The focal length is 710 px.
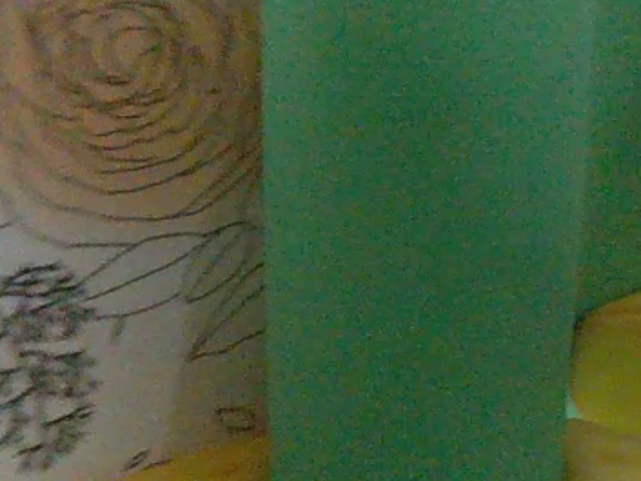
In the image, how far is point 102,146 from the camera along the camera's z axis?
7.8 centimetres

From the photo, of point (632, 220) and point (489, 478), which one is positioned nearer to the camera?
point (489, 478)

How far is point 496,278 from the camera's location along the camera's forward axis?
2.48 inches

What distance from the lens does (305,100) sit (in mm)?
61

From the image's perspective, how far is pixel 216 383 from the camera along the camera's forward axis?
0.296ft

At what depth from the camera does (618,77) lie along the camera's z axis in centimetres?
10.3

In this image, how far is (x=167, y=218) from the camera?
0.272 feet

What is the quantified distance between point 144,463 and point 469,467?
41mm

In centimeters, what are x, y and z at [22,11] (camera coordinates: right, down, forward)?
(-2.9, -2.3, 7.2)

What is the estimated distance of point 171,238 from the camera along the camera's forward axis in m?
0.083

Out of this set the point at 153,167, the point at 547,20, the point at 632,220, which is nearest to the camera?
the point at 547,20

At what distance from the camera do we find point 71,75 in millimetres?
75

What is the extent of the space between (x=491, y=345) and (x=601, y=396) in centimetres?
5.1

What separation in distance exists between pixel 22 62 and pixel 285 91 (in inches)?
1.14

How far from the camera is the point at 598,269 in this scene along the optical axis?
11.2cm

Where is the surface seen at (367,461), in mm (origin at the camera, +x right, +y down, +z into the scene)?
(4, 20, 66)

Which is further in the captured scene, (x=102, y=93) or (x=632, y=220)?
(x=632, y=220)

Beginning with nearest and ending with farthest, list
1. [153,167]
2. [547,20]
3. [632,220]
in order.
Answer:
[547,20]
[153,167]
[632,220]

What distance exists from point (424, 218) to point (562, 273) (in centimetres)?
1.6

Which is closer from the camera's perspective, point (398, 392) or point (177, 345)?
point (398, 392)

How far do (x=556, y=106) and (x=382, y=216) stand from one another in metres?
0.019

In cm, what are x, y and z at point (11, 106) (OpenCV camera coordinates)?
(-3.0, -1.3, 7.3)

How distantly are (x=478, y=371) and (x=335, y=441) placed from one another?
15 millimetres
